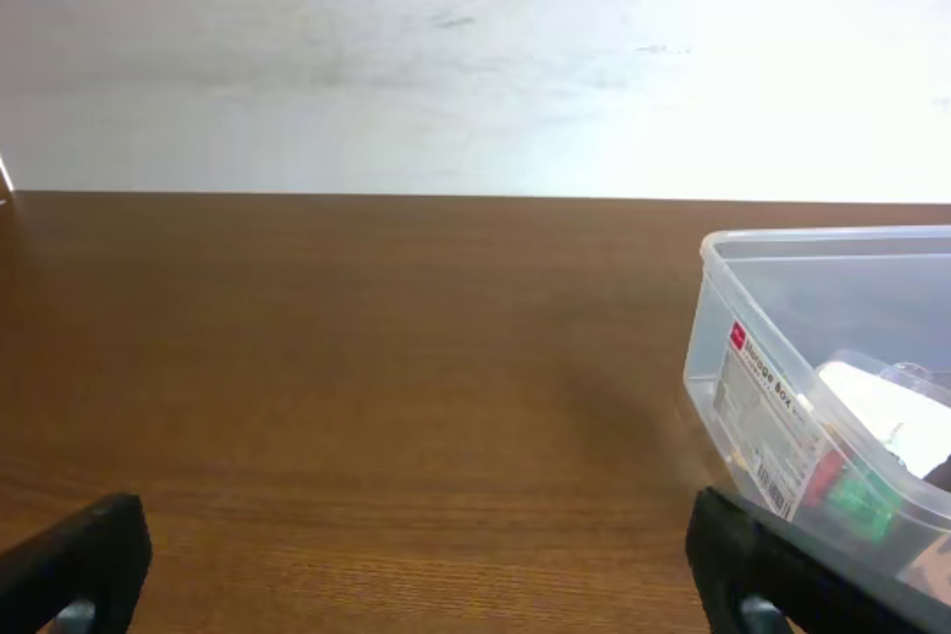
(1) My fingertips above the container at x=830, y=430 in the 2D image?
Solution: no
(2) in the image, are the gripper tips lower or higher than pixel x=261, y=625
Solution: higher
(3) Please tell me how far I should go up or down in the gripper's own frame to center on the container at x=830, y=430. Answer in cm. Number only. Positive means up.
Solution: -6.5
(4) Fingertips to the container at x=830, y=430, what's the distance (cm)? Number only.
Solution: 20.5
